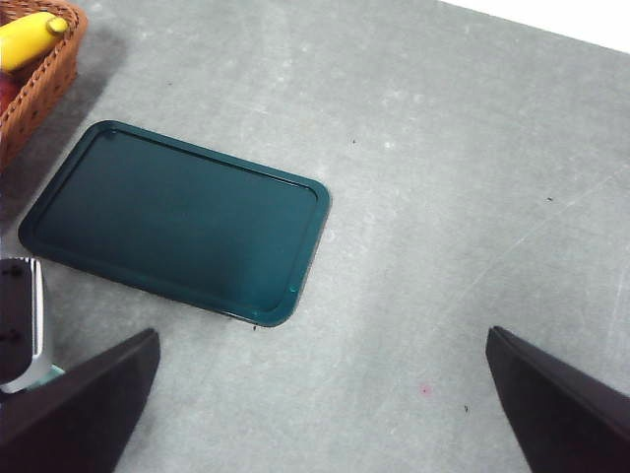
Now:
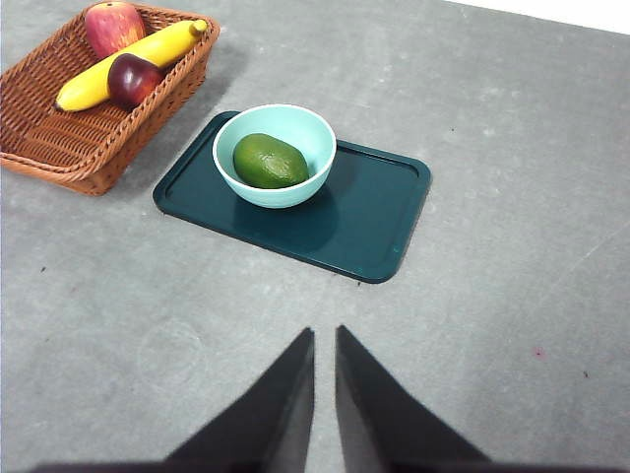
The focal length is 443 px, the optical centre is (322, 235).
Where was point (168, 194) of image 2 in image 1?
[37, 231]
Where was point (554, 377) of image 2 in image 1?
[438, 414]
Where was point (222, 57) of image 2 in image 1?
[98, 45]
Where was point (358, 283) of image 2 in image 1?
[254, 327]
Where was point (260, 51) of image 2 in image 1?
[142, 38]
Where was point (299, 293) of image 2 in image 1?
[191, 343]
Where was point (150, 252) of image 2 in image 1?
hidden
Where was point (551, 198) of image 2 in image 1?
[446, 220]
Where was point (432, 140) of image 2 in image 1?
[333, 154]
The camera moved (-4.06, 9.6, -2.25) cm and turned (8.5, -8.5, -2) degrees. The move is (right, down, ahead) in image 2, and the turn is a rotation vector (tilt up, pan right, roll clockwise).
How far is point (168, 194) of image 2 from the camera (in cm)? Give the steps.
Same point in image 1: (37, 231)
Lens distortion: small
Corrected for the turn = (37, 231) rotated by (-8.5, 8.5, 2) degrees = (120, 287)
Parallax in y = 287 - 194 = 93 px
Pixels from centre = 287 - 235 = 52 px
Depth = (focal length * move down - pixels from centre * move ahead) / parallax = (443 * 9.6 - 52 * (-2.25)) / 93 = (4252.8 - (-117)) / 93 = 4369.8 / 93 = 47.0 cm
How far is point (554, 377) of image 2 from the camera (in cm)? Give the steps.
Same point in image 1: (438, 414)
Lens distortion: small
Corrected for the turn = (438, 414) rotated by (-8.5, 8.5, 2) degrees = (516, 514)
Parallax in y = 514 - 377 = 137 px
Pixels from centre = 514 - 235 = 279 px
Depth = (focal length * move down - pixels from centre * move ahead) / parallax = (443 * 9.6 - 279 * (-2.25)) / 137 = (4252.8 - (-627.75)) / 137 = 4880.55 / 137 = 35.6 cm
